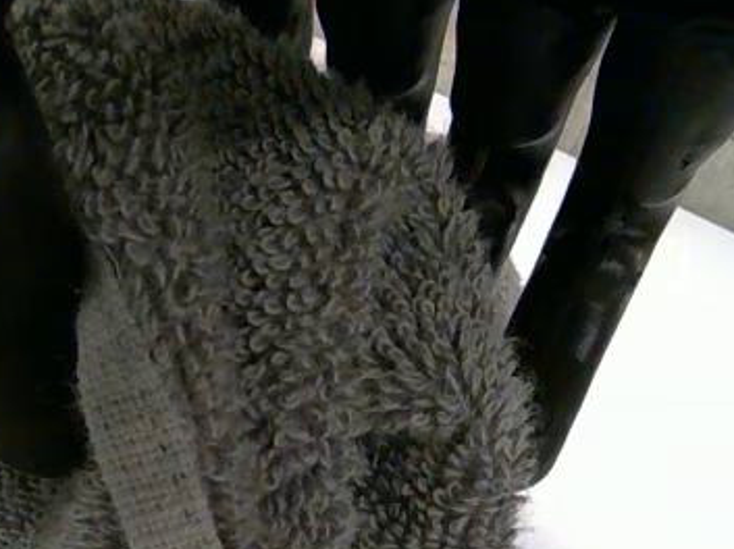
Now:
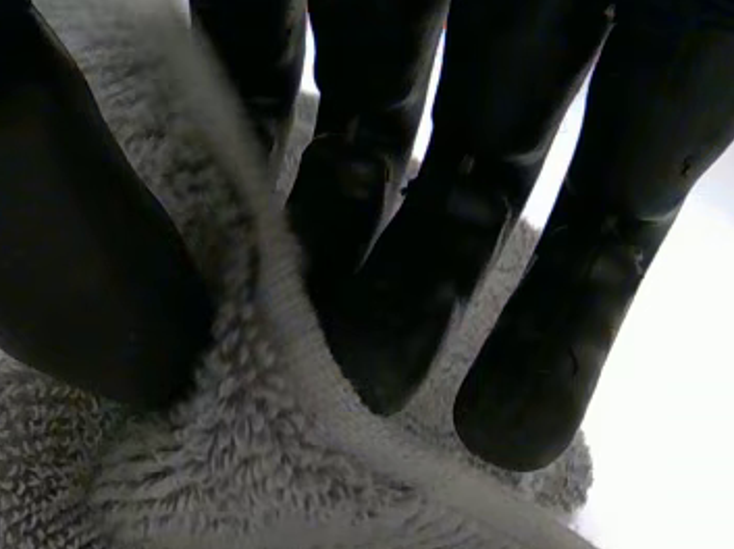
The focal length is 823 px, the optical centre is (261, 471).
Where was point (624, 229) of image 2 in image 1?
on the gripper
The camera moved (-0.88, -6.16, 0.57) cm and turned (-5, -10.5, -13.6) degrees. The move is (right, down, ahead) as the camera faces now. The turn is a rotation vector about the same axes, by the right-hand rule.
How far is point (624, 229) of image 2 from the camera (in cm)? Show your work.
Same point in image 1: it moves with the camera, so can't triangulate
Depth by eye ~ 11.2 cm
